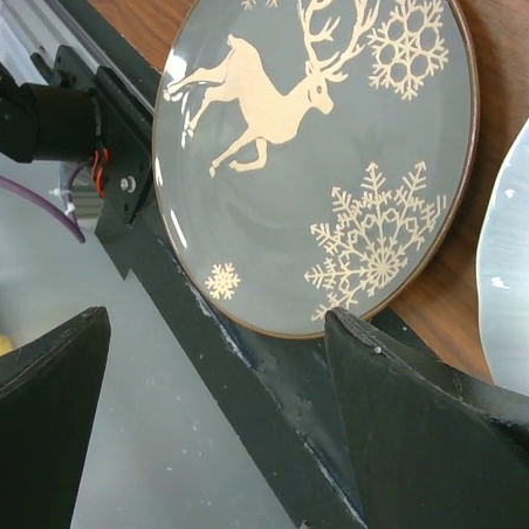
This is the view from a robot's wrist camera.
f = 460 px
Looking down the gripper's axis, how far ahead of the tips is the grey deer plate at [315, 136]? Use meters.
Roughly 0.125 m.
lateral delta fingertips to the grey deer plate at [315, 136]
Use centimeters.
It's 5.2 cm to the right.
